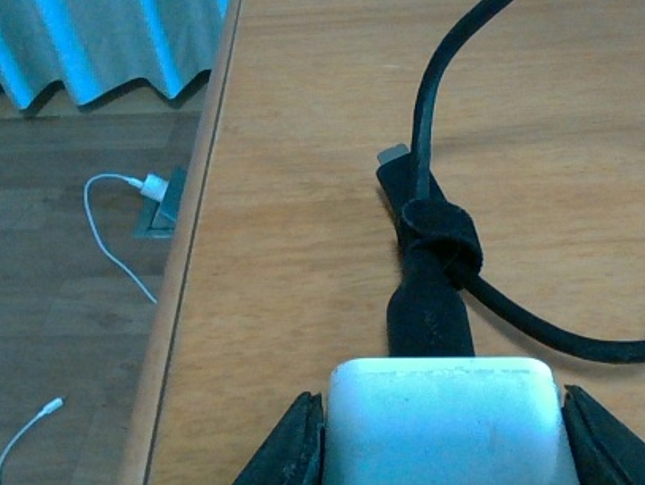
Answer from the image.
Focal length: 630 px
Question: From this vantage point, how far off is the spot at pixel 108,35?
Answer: ~121.8 centimetres

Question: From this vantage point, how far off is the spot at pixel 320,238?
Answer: ~16.4 centimetres

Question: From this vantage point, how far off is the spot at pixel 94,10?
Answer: ~118.2 centimetres

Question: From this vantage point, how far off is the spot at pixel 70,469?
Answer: ~70.5 centimetres

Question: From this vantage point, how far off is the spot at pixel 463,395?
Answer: ~8.9 centimetres

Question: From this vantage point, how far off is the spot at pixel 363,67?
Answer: ~23.7 centimetres

